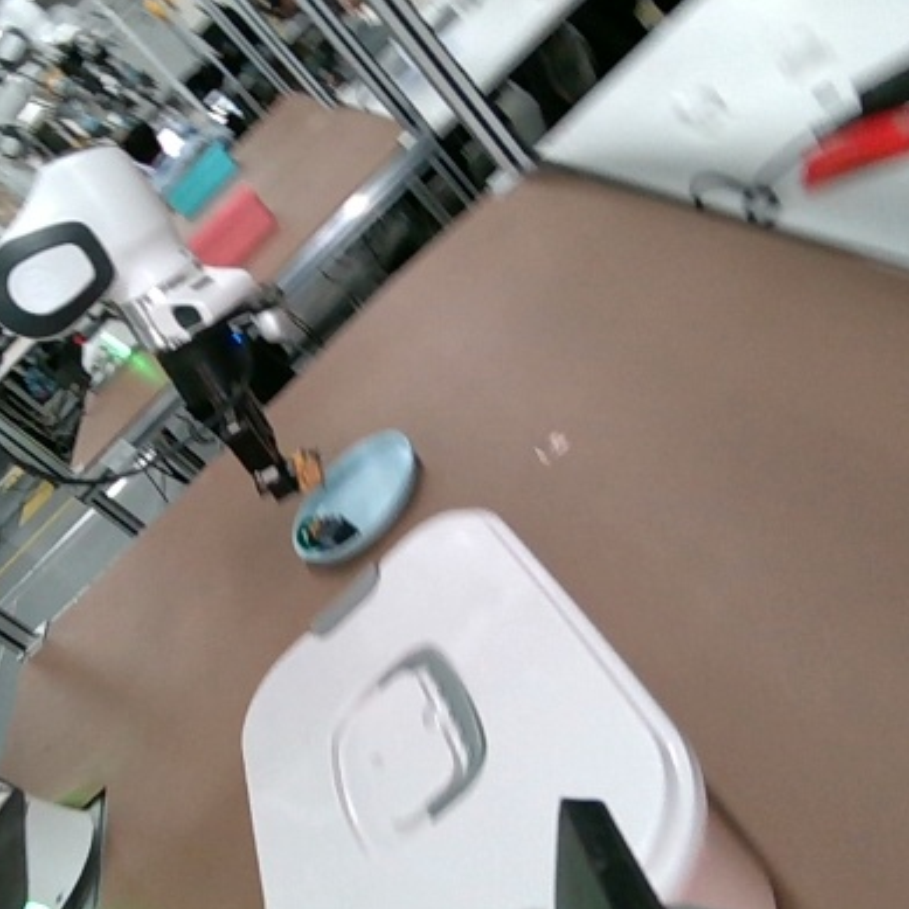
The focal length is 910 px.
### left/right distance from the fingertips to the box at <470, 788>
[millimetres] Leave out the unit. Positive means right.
+67

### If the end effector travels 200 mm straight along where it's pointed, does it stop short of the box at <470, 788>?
Yes

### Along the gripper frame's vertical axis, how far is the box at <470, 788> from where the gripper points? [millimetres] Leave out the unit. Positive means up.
-116

